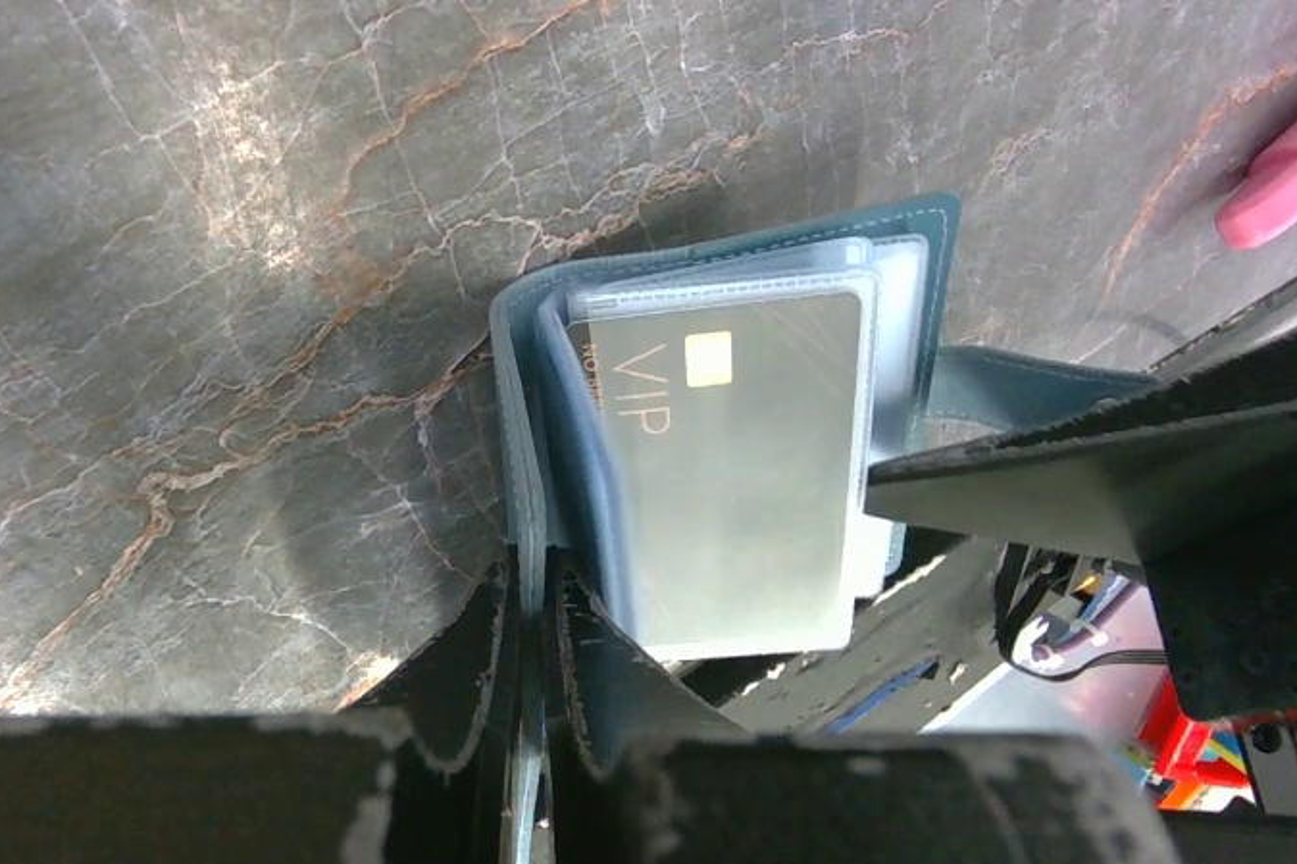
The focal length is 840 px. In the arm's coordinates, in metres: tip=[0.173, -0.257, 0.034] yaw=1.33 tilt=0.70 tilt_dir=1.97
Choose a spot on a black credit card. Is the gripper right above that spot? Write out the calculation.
Black credit card: pixel (726, 383)
Going straight down, the gripper lands at: (456, 502)
Error right in the image ≈ 0.048 m
Error up in the image ≈ 0.023 m
Image right, in the arm's axes = (cos(yaw), sin(yaw)) = (cos(1.33), sin(1.33)) = (0.238, 0.971)
Image up, in the arm's axes = (-sin(yaw), cos(yaw)) = (-0.971, 0.238)
Move = error right × image right + error up × image up = 0.048 × (0.238, 0.971) + 0.023 × (-0.971, 0.238) = (-0.011, 0.052) m
Target = tip + move = (0.173, -0.257) + (-0.011, 0.052) = (0.162, -0.205) m
Length of the move = √((-0.011)² + 0.052²) = 0.053 m
Lined up (within 0.02 m)? 0.053 ≥ 0.02, so no
